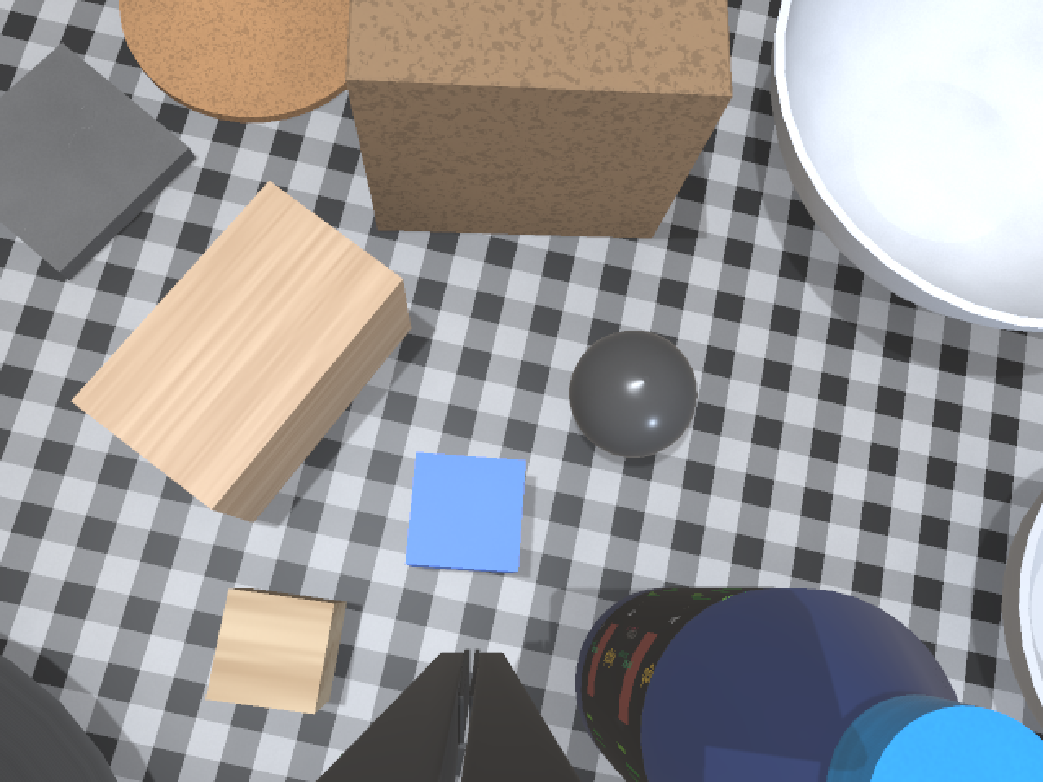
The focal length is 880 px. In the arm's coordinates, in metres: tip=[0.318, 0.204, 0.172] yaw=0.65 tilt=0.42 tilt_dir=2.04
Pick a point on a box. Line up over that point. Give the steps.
Box: pixel (533, 111)
Where the gripper would land: (464, 632)
Error right in the image ≈ 0.014 m
Error up in the image ≈ 0.138 m
Image right, in the arm's axes = (cos(yaw), sin(yaw)) = (cos(0.65), sin(0.65)) = (0.796, 0.605)
Image up, in the arm's axes = (-sin(yaw), cos(yaw)) = (-0.605, 0.796)
Move = error right × image right + error up × image up = 0.014 × (0.796, 0.605) + 0.138 × (-0.605, 0.796) = (-0.072, 0.118) m
Goal = tip + move = (0.318, 0.204) + (-0.072, 0.118) = (0.246, 0.322) m
Distance to move = √((-0.072)² + 0.118²) = 0.138 m
Lined up before the move (within 0.02 m)? 0.138 ≥ 0.02, so no
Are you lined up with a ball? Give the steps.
Ball: pixel (633, 393)
Where the gripper would land: (464, 632)
Error right in the image ≈ 0.048 m
Error up in the image ≈ 0.071 m
Image right, in the arm's axes = (cos(yaw), sin(yaw)) = (cos(0.65), sin(0.65)) = (0.796, 0.605)
Image up, in the arm's axes = (-sin(yaw), cos(yaw)) = (-0.605, 0.796)
Move = error right × image right + error up × image up = 0.048 × (0.796, 0.605) + 0.071 × (-0.605, 0.796) = (-0.005, 0.086) m
Goal = tip + move = (0.318, 0.204) + (-0.005, 0.086) = (0.313, 0.290) m
Distance to move = √((-0.005)² + 0.086²) = 0.086 m
Lined up (within 0.02 m)? 0.086 ≥ 0.02, so no
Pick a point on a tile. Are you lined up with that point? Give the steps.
Tile: pixel (79, 160)
Where the gripper would land: (464, 632)
Error right in the image ≈ -0.135 m
Error up in the image ≈ 0.155 m
Image right, in the arm's axes = (cos(yaw), sin(yaw)) = (cos(0.65), sin(0.65)) = (0.796, 0.605)
Image up, in the arm's axes = (-sin(yaw), cos(yaw)) = (-0.605, 0.796)
Move = error right × image right + error up × image up = -0.135 × (0.796, 0.605) + 0.155 × (-0.605, 0.796) = (-0.201, 0.042) m
Goal = tip + move = (0.318, 0.204) + (-0.201, 0.042) = (0.117, 0.246) m
Distance to move = √((-0.201)² + 0.042²) = 0.205 m
Lined up (within 0.02 m)? 0.205 ≥ 0.02, so no
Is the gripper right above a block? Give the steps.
Block: pixel (466, 514)
Where the gripper would land: (464, 632)
Error right in the image ≈ -0.001 m
Error up in the image ≈ 0.036 m
Image right, in the arm's axes = (cos(yaw), sin(yaw)) = (cos(0.65), sin(0.65)) = (0.796, 0.605)
Image up, in the arm's axes = (-sin(yaw), cos(yaw)) = (-0.605, 0.796)
Move = error right × image right + error up × image up = -0.001 × (0.796, 0.605) + 0.036 × (-0.605, 0.796) = (-0.023, 0.028) m
Goal = tip + move = (0.318, 0.204) + (-0.023, 0.028) = (0.295, 0.232) m
Distance to move = √((-0.023)² + 0.028²) = 0.036 m
Lined up (within 0.02 m)? 0.036 ≥ 0.02, so no
